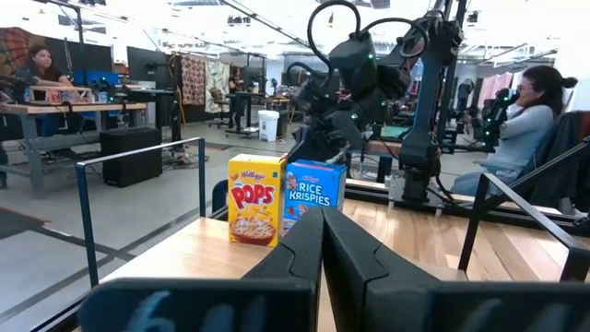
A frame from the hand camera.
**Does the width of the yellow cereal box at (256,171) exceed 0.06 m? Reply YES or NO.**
YES

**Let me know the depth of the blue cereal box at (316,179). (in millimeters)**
379 mm

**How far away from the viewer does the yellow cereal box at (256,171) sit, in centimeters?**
39.2 cm

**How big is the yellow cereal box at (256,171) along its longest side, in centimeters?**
12.3 cm

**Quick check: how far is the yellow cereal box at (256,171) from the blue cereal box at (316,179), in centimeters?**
7.9 cm

